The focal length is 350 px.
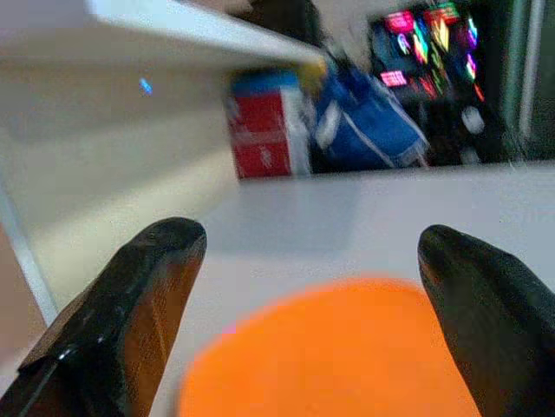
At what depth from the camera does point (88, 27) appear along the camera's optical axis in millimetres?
279

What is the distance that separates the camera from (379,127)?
33.31 inches

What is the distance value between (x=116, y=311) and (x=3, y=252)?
41.9 centimetres

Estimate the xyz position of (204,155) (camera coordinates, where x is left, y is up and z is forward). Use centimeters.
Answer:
(16.6, 11.8, 77.0)

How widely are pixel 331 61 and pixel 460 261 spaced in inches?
37.66

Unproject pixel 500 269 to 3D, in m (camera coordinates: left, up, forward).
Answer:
(-0.044, -0.012, 0.070)

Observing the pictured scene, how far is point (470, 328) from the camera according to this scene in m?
0.08

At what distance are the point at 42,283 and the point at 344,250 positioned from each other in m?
0.35

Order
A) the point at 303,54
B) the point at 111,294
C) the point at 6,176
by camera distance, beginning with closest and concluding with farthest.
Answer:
the point at 111,294
the point at 6,176
the point at 303,54

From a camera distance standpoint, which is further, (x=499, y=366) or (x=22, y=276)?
(x=22, y=276)

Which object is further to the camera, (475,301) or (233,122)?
(233,122)

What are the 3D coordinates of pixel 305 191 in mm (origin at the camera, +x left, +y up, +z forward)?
(-52, 36, 730)

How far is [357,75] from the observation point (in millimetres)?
864

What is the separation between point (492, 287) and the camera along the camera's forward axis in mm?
68

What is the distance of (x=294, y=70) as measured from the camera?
92.8 centimetres

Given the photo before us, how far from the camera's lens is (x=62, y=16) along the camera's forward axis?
0.26 meters

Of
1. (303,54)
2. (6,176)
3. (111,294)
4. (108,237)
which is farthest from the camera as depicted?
(303,54)

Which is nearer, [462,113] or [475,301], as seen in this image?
[475,301]

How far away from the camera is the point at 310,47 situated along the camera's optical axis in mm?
974

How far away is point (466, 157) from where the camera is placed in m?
0.99

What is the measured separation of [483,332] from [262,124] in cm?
81.4

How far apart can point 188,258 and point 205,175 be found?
702 mm
